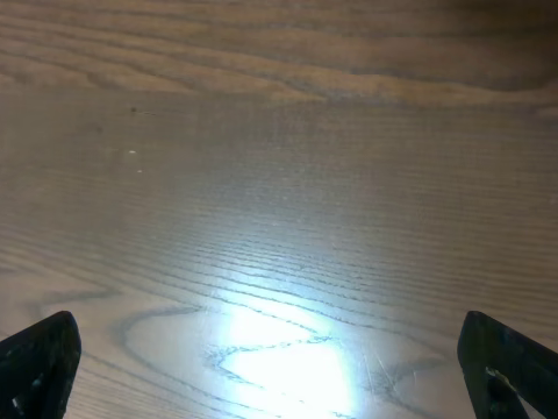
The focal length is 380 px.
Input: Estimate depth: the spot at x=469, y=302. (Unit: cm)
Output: 27.4 cm
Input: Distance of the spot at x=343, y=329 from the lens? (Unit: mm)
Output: 296 mm
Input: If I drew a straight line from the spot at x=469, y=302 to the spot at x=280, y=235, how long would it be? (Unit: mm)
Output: 144 mm
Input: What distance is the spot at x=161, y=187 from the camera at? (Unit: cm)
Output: 31.7 cm
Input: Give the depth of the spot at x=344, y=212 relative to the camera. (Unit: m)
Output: 0.287 m
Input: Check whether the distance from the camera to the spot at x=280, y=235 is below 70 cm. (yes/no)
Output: yes
